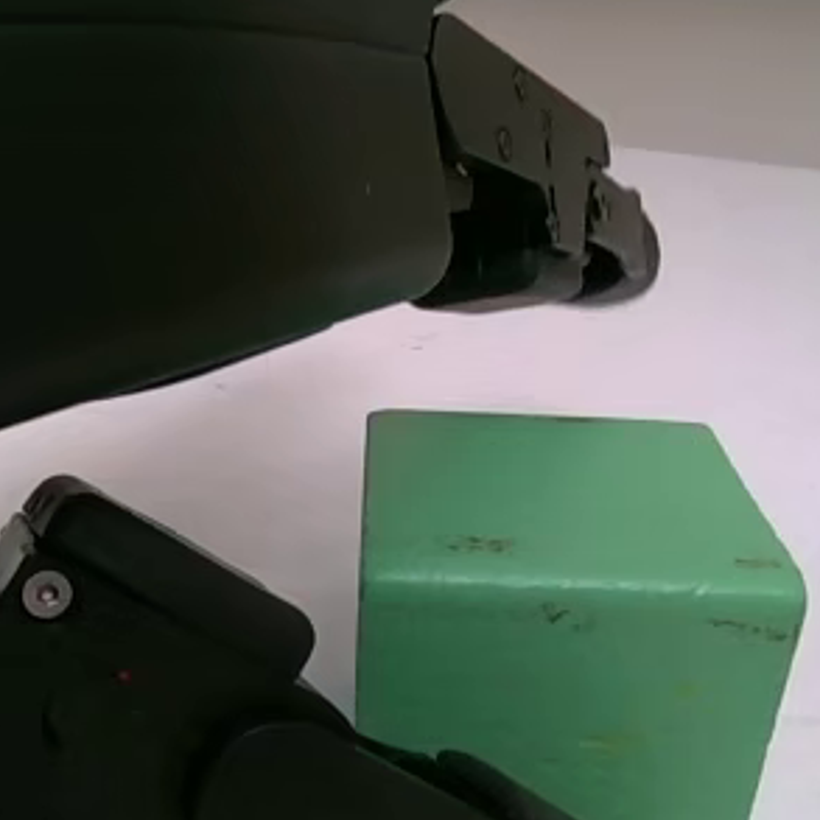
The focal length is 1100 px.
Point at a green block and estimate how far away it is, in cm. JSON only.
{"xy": [583, 597], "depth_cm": 11.5}
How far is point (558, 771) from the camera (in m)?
0.124
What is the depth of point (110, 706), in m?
0.085
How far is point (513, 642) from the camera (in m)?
0.115
